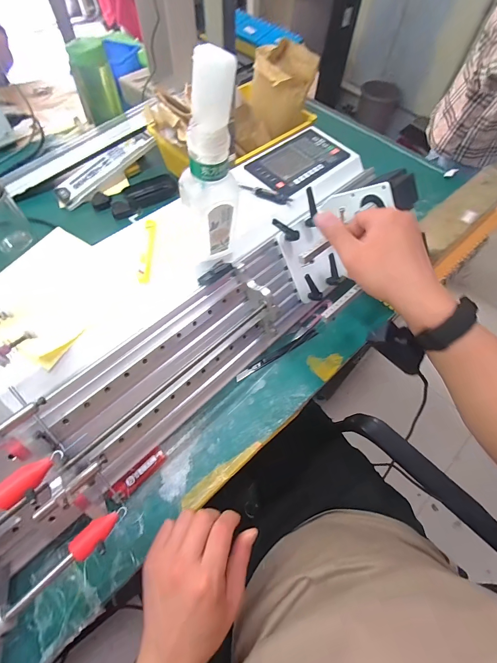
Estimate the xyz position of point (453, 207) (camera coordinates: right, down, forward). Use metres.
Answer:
(0.332, -0.202, 0.508)

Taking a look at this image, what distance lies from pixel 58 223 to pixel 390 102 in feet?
6.561

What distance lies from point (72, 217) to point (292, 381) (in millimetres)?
549

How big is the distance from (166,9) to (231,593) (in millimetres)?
958

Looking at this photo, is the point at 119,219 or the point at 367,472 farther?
the point at 119,219

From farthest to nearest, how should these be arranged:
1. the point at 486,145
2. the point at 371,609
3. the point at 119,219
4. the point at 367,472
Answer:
the point at 486,145, the point at 119,219, the point at 367,472, the point at 371,609

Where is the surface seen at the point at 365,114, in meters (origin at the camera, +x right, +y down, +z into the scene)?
(0.713, -1.323, 1.912)

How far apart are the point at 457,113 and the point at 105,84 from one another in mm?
1050

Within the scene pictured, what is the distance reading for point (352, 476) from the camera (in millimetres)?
529

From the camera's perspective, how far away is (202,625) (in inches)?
11.27

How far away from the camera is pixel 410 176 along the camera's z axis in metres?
0.402

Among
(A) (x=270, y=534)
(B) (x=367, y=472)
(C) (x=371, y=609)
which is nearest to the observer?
(C) (x=371, y=609)

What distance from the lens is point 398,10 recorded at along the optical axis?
165.8 centimetres

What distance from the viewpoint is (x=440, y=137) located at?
1.087 meters

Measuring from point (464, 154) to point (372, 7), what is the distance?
136.4 cm

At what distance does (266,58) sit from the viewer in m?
0.602

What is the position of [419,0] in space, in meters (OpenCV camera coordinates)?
(0.860, -1.664, 1.577)

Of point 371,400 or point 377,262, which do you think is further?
point 371,400

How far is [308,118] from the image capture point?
673mm

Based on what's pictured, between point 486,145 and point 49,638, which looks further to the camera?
point 486,145

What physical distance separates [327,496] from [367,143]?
0.861 metres

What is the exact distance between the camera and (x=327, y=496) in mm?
518

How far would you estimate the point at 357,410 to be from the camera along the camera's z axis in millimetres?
1164
